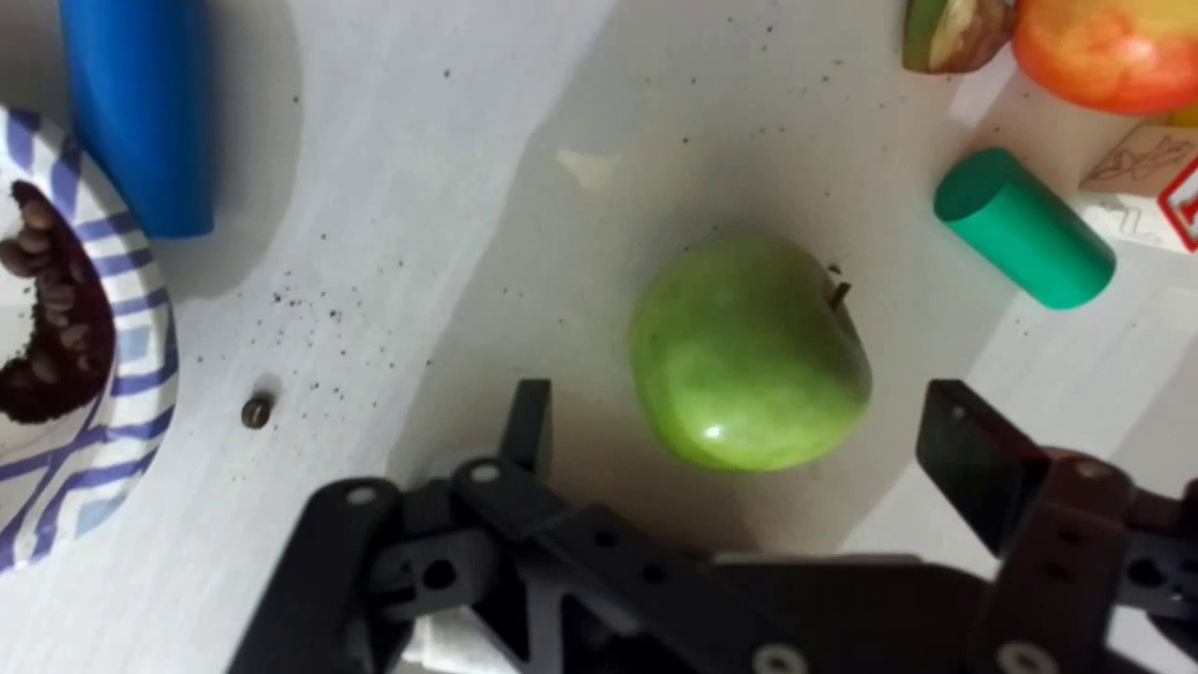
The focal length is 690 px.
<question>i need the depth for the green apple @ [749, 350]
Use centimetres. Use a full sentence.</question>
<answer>The estimated depth of the green apple @ [749, 350] from the camera is 19.0 cm.</answer>
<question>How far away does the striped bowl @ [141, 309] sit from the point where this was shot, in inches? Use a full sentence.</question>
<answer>Measured from the camera, the striped bowl @ [141, 309] is 6.6 in away.</answer>
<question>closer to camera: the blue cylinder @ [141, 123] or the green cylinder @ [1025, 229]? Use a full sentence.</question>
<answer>Weighing the blue cylinder @ [141, 123] against the green cylinder @ [1025, 229] for camera distance, the nearer is the blue cylinder.</answer>
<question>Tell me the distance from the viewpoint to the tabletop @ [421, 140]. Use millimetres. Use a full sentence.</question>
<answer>The tabletop @ [421, 140] has a depth from the camera of 201 mm.</answer>
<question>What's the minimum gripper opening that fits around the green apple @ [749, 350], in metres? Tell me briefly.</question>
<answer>The green apple @ [749, 350] measures 0.069 m across.</answer>
